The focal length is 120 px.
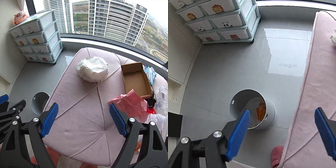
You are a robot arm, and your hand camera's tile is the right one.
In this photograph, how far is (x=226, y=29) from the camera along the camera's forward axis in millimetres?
1001

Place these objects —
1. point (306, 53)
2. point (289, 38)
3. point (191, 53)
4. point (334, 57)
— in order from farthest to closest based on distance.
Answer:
point (191, 53) → point (289, 38) → point (306, 53) → point (334, 57)

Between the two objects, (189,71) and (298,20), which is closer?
(298,20)

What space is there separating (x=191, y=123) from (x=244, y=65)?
77.8cm

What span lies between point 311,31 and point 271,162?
1192 millimetres

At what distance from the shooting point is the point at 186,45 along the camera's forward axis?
45.77 inches

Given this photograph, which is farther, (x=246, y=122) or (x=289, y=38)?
(x=289, y=38)

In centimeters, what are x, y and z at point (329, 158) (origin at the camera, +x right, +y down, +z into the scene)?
(14.9, 16.0, 18.0)

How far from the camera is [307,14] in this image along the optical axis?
0.979m

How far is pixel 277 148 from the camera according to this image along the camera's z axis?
29.56 inches

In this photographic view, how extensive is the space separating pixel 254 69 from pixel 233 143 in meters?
0.970

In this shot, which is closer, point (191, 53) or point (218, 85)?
point (218, 85)

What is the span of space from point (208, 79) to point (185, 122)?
0.523 meters

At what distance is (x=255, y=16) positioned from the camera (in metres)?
1.105

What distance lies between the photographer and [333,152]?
55 millimetres

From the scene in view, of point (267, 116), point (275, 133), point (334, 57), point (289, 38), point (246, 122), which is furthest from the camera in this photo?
point (289, 38)

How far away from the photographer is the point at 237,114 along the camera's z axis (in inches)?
30.84

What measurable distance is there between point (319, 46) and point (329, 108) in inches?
6.44

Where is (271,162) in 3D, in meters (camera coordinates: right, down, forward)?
(0.104, 0.553, 0.715)

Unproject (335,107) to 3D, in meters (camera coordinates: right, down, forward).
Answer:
(0.171, 0.053, 0.208)

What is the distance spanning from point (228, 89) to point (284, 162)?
888 mm

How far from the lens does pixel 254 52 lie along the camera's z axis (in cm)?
109.8

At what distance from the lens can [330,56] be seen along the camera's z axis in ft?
0.810
